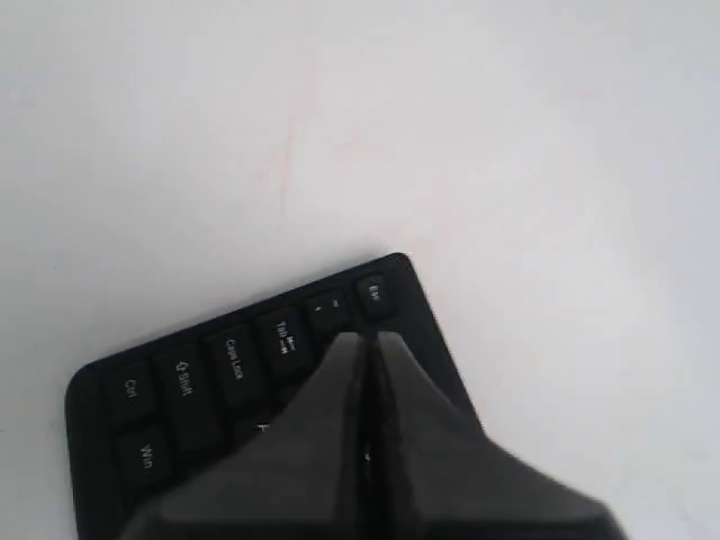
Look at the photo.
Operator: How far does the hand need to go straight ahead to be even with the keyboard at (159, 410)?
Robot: 0.066 m
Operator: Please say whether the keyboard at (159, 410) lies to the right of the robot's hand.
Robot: no
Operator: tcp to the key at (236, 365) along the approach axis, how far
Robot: 0.076 m
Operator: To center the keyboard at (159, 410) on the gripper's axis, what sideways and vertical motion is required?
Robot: 0.072 m to the left, 0.050 m down
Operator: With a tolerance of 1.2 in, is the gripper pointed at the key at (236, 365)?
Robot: no
